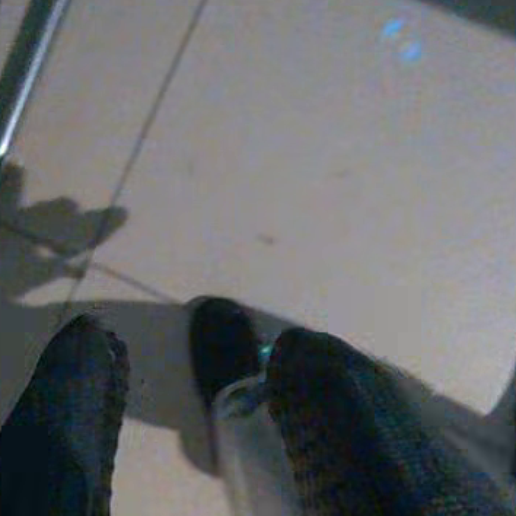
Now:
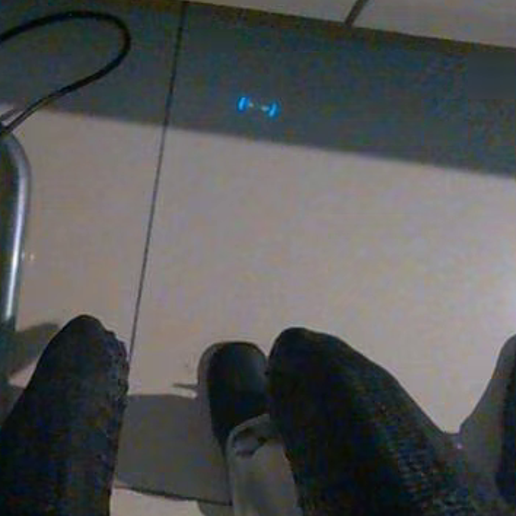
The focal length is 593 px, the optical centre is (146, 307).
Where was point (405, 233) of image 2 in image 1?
[445, 75]
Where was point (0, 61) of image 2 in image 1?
out of view
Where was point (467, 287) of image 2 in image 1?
[491, 147]
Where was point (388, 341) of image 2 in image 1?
[395, 182]
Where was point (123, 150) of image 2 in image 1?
out of view
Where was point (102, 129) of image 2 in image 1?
out of view
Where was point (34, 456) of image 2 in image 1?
on the gripper
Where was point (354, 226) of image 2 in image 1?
[395, 55]
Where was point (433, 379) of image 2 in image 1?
[429, 232]
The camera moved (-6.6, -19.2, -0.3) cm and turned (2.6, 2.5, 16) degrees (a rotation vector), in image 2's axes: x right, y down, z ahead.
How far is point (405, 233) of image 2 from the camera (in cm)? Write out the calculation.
Match in image 1: (445, 75)
Lens distortion: small
Without the rotation = (445, 75) rotated by (-2.6, -2.5, -16) degrees = (340, 42)
Parallax in y = 42 - 233 = -191 px
Pixels from centre = 42 - 307 = -265 px
Depth = (focal length × move down - pixels from centre × move ahead) / parallax = (593 × (-19.2) - (-265) × (-0.3)) / (-191) = (-11385.6 - 79.5) / (-191) = -11465.1 / (-191) = 60.0 cm
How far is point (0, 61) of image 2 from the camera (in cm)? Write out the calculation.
Match in image 1: out of view, so can't triangulate
Depth by eye ≈ 58.9 cm
